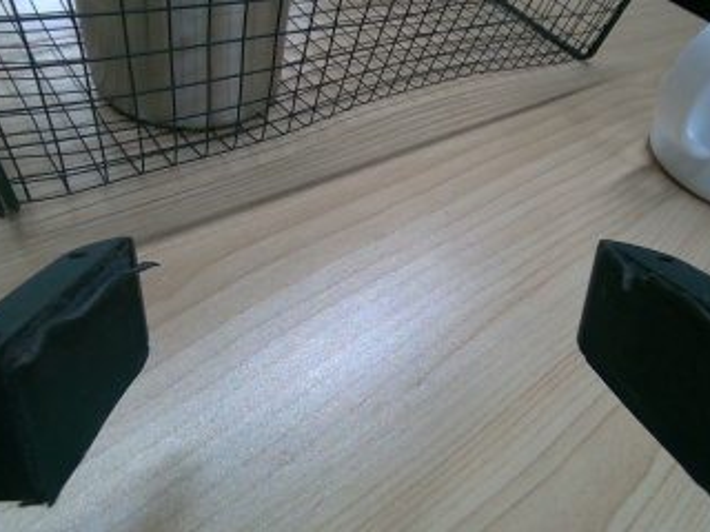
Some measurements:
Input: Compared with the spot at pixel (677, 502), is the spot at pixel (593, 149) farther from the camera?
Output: Yes.
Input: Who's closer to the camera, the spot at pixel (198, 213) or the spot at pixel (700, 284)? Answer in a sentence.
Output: Between the spot at pixel (198, 213) and the spot at pixel (700, 284), the lens is nearest to the spot at pixel (700, 284).
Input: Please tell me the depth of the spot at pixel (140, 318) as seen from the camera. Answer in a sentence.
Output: The depth at the spot at pixel (140, 318) is 0.084 metres.
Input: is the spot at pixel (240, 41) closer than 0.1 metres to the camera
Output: No.
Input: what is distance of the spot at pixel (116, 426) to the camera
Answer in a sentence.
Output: The spot at pixel (116, 426) has a depth from the camera of 0.131 metres.
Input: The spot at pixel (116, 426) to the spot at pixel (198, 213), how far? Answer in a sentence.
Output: The real-world distance between the spot at pixel (116, 426) and the spot at pixel (198, 213) is approximately 0.084 metres.
